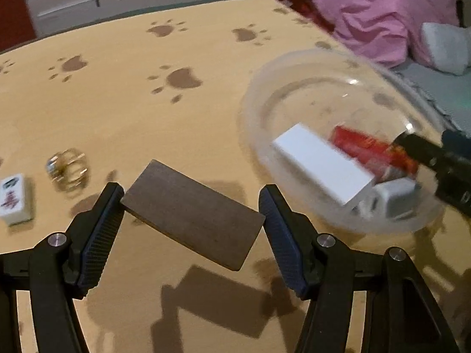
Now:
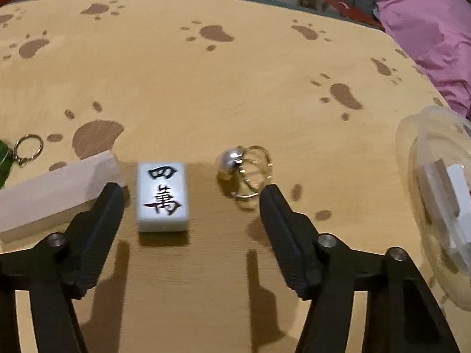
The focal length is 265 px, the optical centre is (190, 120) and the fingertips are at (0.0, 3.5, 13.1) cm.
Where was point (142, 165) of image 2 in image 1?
[1, 182]
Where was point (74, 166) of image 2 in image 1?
out of view
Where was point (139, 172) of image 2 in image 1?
out of view
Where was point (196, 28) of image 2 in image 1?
[60, 65]
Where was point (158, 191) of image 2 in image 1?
[7, 195]
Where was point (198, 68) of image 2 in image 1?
[56, 98]
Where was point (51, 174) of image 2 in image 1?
out of view
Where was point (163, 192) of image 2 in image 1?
[10, 194]
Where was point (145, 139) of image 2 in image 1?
[14, 164]
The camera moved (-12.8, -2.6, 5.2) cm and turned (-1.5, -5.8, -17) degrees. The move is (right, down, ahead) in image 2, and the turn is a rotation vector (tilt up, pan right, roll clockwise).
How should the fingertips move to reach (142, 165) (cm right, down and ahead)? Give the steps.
Match in image 1: (1, 182)
Lens distortion: too large to triangulate
Estimated depth ≈ 15.0 cm
Right of the camera = (x - centre x) * depth / focal length = (142 - 190) * 15.0 / 265 = -2.7 cm
Down from the camera = (y - centre y) * depth / focal length = (165 - 120) * 15.0 / 265 = 2.5 cm
Offset = (right, down, depth) - fingertips = (-2.7, 2.5, 15.0) - (0.0, 3.5, 13.1) = (-2.7, -1.0, 1.9) cm
If I closed now, would that point be between the fingertips? no
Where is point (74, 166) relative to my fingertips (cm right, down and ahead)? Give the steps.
Match in image 1: out of view, so can't triangulate
Estimated depth ≈ 15.0 cm
Right of the camera ≈ -7.2 cm
Down from the camera ≈ 2.9 cm
Offset = (right, down, depth) - fingertips = (-7.2, 2.9, 15.0) - (0.0, 3.5, 13.1) = (-7.2, -0.6, 1.9) cm
If I closed now, would that point be between the fingertips? no
